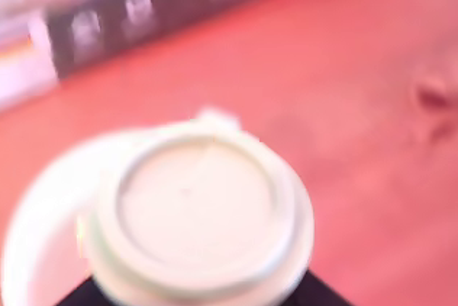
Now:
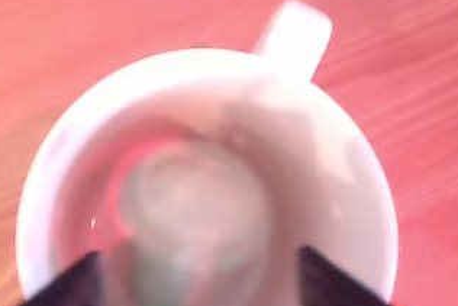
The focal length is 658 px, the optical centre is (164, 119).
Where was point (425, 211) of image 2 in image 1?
[356, 296]
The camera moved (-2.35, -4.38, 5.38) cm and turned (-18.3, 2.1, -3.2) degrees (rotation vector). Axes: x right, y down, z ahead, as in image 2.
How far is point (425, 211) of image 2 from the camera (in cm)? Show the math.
Same point in image 1: (356, 296)
Lens distortion: small
Without the rotation = (356, 296) rotated by (18.3, -2.1, 3.2) degrees = (320, 90)
Shift in y = 90 - 211 = -121 px
Pixels from centre = 90 - 119 = -29 px
Depth = (focal length · move down - pixels from centre · move ahead) / shift = (658 · (-4.38) - (-29) · 5.38) / (-121) = (-2882.04 - (-156.02)) / (-121) = -2726.02 / (-121) = 22.5 cm
